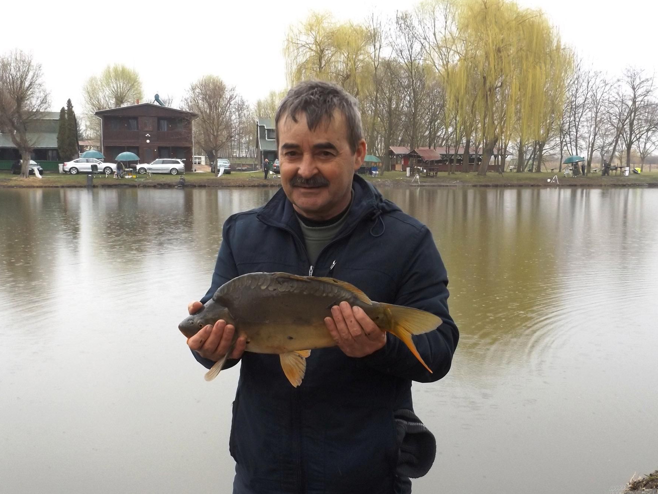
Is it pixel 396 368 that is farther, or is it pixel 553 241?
pixel 553 241

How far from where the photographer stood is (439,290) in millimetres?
2216

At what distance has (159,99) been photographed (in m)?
62.2

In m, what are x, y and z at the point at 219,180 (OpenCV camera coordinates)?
(-7.81, -4.73, 43.90)

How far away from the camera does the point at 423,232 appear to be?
2282 mm

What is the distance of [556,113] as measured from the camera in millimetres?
45429

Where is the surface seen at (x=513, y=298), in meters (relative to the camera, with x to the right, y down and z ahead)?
(2.67, 0.75, 8.85)

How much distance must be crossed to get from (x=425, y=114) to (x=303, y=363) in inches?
2584

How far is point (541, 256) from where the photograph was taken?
12.4 metres

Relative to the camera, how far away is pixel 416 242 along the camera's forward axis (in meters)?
2.23

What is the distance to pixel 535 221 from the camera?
756 inches

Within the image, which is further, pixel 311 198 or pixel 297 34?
pixel 297 34

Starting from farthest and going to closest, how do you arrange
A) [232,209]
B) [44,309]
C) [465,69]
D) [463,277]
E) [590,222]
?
1. [465,69]
2. [232,209]
3. [590,222]
4. [463,277]
5. [44,309]

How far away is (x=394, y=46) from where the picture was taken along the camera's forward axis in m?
52.2

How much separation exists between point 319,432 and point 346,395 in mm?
160

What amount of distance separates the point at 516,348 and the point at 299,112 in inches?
207

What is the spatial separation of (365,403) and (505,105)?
45661mm

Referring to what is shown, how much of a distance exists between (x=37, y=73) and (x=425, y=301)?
183ft

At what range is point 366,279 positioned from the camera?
2196mm

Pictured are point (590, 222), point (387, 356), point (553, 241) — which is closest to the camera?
point (387, 356)

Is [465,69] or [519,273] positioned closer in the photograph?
[519,273]

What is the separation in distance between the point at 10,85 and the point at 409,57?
107 ft

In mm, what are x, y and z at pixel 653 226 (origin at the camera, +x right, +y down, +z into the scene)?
(9625, -594, 18169)
